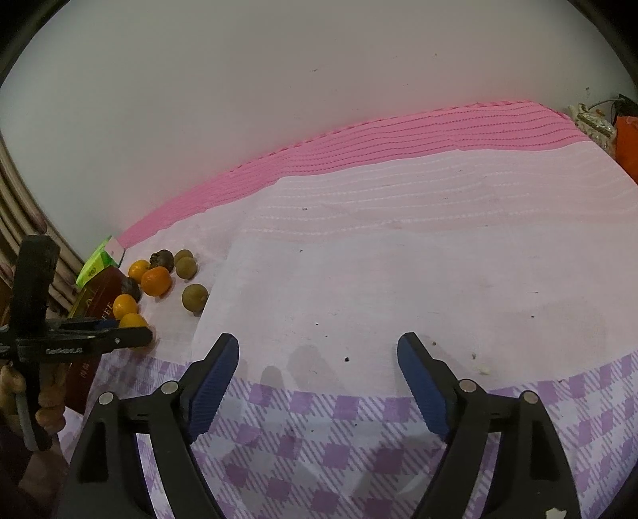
Seen from the camera, of point x=207, y=211 and point x=200, y=288 the further one is point x=207, y=211.
The camera depth at point x=420, y=333 is 127 millimetres.
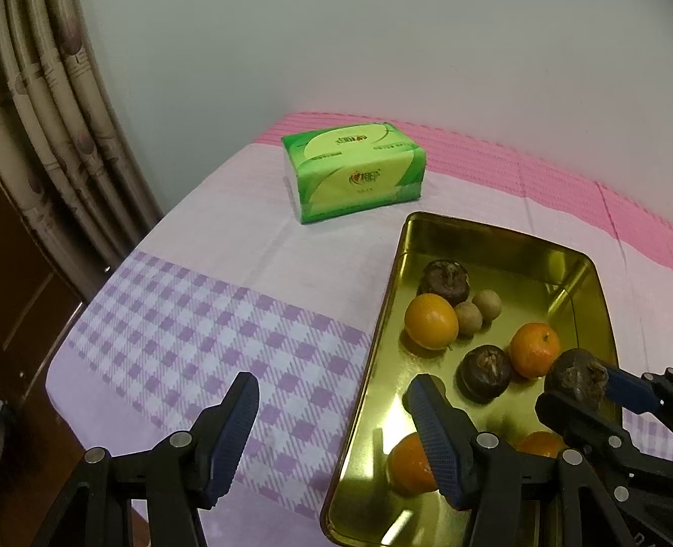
Seen from the camera, of point x=85, y=239 and point x=514, y=465 the further one is point x=85, y=239.
The camera depth at point x=320, y=254 is 298 millimetres.
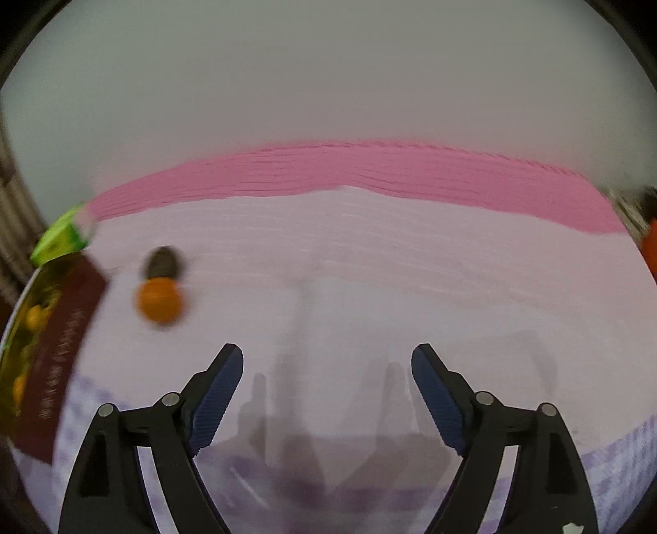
Seen from the camera, of point x=200, y=342 and point x=379, y=452 the further one is point x=200, y=342.
The camera depth at point x=526, y=141 is 286 millimetres.
